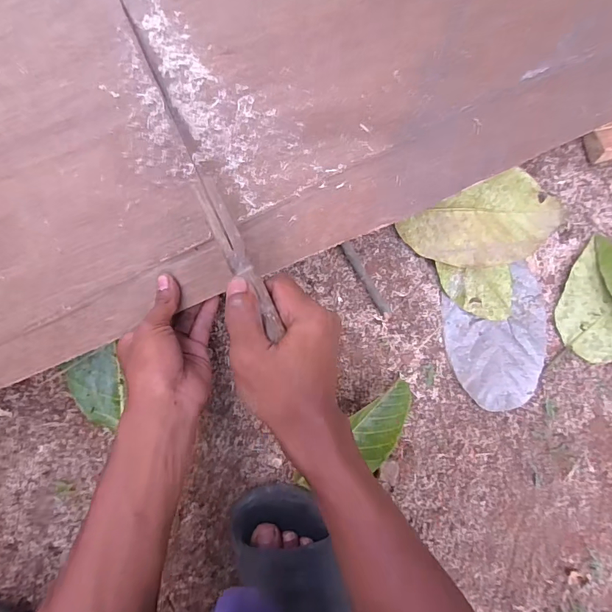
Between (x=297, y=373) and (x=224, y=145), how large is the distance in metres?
0.237

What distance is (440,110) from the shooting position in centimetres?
42.7

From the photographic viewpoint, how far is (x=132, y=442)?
341 millimetres

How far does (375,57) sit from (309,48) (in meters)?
0.063

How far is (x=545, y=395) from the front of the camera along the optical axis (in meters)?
0.488

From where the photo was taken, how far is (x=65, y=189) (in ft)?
1.268

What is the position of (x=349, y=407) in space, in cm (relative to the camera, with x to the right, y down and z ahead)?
(4.9, 11.3, 47.8)

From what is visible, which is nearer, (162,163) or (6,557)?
(162,163)

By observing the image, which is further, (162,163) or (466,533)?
(466,533)

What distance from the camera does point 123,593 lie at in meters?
0.291

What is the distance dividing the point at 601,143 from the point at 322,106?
1.015 ft

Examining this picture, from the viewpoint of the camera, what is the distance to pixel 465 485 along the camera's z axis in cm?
48.9

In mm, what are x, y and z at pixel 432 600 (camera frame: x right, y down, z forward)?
(88, 203, 296)

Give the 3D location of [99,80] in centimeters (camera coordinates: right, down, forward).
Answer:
(-18.1, -19.7, 37.8)

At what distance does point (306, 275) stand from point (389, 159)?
148mm

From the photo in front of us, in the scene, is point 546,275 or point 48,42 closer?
point 48,42

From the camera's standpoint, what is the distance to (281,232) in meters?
0.422

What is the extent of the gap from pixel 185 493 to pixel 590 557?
46.7 centimetres

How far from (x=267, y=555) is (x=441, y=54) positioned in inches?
20.45

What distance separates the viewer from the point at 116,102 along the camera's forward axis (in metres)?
0.383

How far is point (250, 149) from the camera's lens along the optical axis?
405 millimetres
